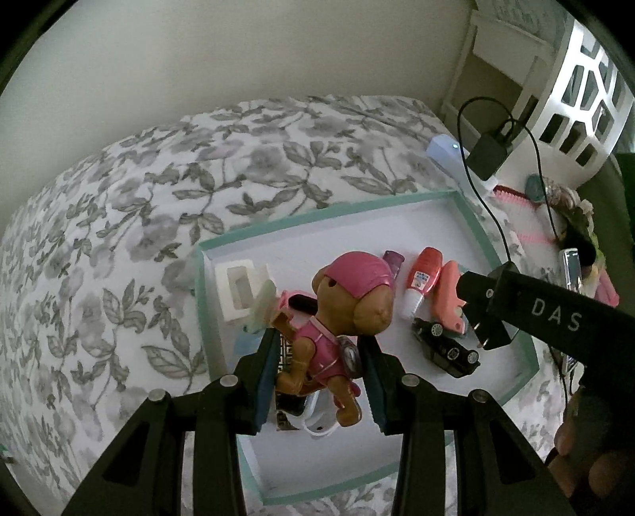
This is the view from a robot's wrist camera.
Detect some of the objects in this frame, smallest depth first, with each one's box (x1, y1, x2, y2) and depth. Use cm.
white teal tray: [196, 191, 539, 504]; 14.8 cm
black toy car: [412, 318, 480, 378]; 16.6 cm
white plastic block: [214, 260, 269, 322]; 18.2 cm
red white bottle: [400, 247, 443, 320]; 20.0 cm
purple small tube: [383, 250, 405, 282]; 21.4 cm
black power adapter: [466, 131, 508, 181]; 22.1 cm
white power strip: [426, 134, 498, 196]; 27.7 cm

